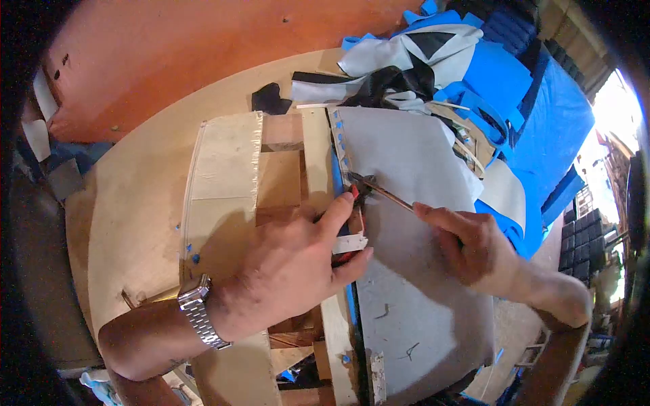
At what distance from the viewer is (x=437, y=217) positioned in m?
0.176

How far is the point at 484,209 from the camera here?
1414 millimetres

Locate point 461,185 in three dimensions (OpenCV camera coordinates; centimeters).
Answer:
(19.2, -2.4, 25.5)

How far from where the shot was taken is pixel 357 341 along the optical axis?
0.549 ft

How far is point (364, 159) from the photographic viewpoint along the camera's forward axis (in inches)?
9.51

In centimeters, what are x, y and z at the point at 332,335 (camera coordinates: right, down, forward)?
(0.4, 12.9, 17.1)

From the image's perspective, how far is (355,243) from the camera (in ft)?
0.588

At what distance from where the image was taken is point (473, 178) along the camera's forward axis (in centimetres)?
83.3

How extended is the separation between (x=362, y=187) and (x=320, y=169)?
0.053 m

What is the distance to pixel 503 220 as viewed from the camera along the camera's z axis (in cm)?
150.5

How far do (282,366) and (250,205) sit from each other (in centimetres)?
54.0

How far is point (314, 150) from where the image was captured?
249mm

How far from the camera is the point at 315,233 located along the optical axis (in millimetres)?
163

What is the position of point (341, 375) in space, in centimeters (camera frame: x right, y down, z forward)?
(1.3, 17.3, 15.3)
